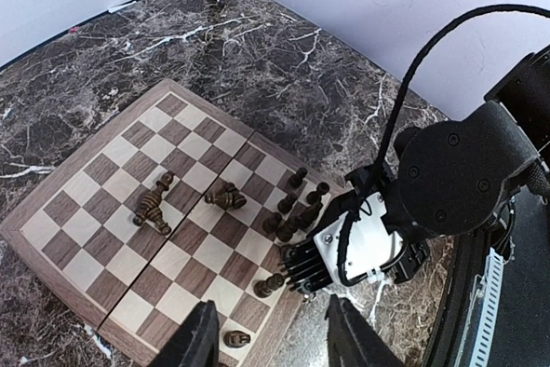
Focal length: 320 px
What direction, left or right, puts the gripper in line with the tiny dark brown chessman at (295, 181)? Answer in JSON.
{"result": "right"}

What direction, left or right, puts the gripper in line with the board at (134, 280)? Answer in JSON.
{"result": "left"}

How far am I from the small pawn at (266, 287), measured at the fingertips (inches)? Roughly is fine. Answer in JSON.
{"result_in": 7}

